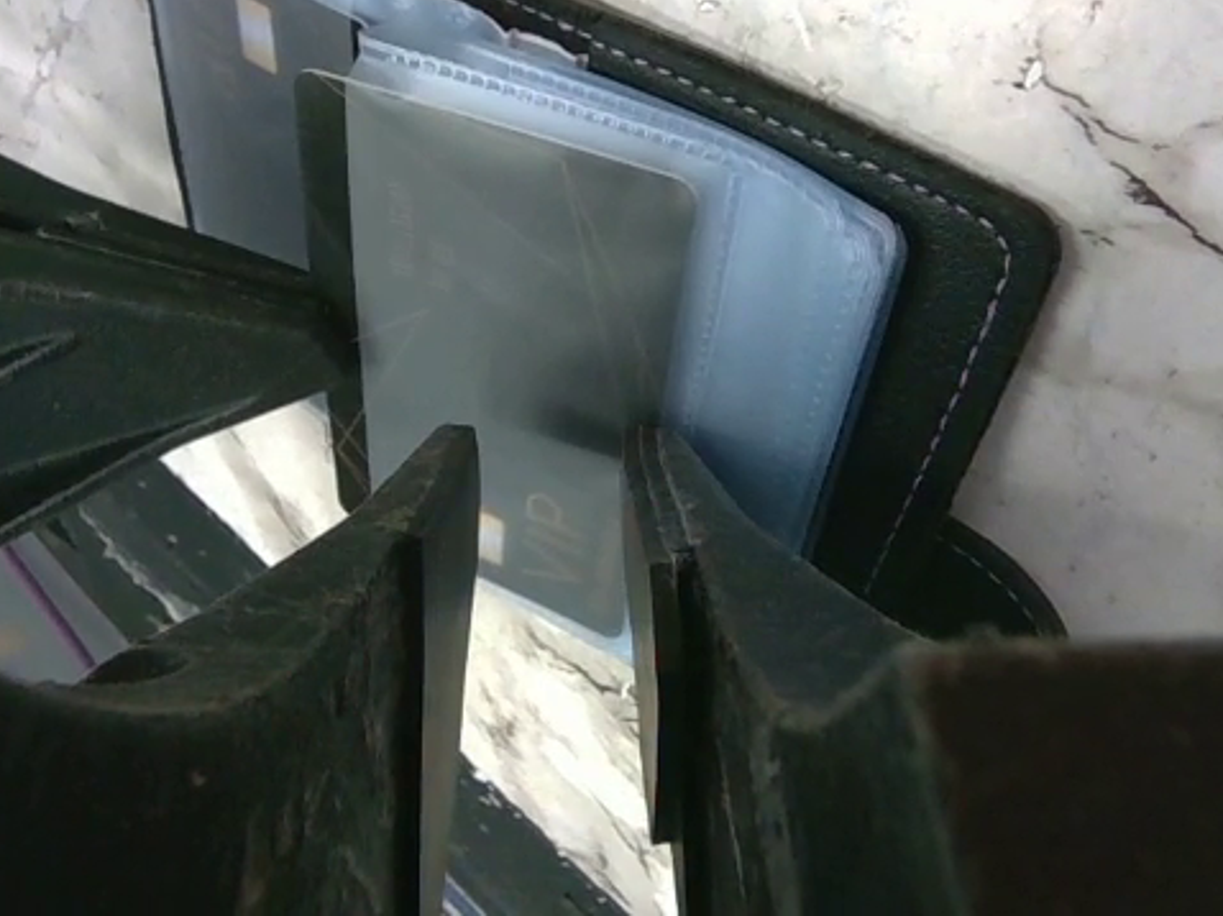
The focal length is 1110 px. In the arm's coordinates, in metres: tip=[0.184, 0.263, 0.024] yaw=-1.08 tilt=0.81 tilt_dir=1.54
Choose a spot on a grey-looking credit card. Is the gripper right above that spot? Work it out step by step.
Grey-looking credit card: pixel (520, 236)
Spot straight below the gripper: (592, 422)
Gap right in the picture ~ -0.011 m
Gap up in the picture ~ 0.026 m
Picture right, in the arm's axes = (cos(yaw), sin(yaw)) = (cos(-1.08), sin(-1.08)) = (0.471, -0.882)
Picture up, in the arm's axes = (-sin(yaw), cos(yaw)) = (0.882, 0.471)
Move = gap right * picture right + gap up * picture up = -0.011 * (0.471, -0.882) + 0.026 * (0.882, 0.471) = (0.018, 0.022) m
New position = tip + move = (0.184, 0.263) + (0.018, 0.022) = (0.202, 0.285) m
Length of the move = sqrt(0.018**2 + 0.022**2) = 0.028 m
Lined up (within 0.02 m)? 0.028 >= 0.02, so no
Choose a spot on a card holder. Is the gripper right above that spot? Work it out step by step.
Card holder: pixel (978, 236)
Spot straight below the gripper: (592, 422)
Gap right in the picture ~ 0.048 m
Gap up in the picture ~ 0.043 m
Picture right, in the arm's axes = (cos(yaw), sin(yaw)) = (cos(-1.08), sin(-1.08)) = (0.471, -0.882)
Picture up, in the arm's axes = (-sin(yaw), cos(yaw)) = (0.882, 0.471)
Move = gap right * picture right + gap up * picture up = 0.048 * (0.471, -0.882) + 0.043 * (0.882, 0.471) = (0.061, -0.022) m
New position = tip + move = (0.184, 0.263) + (0.061, -0.022) = (0.245, 0.241) m
Length of the move = sqrt(0.061**2 + (-0.022)**2) = 0.065 m
Lined up (within 0.02 m)? 0.065 >= 0.02, so no
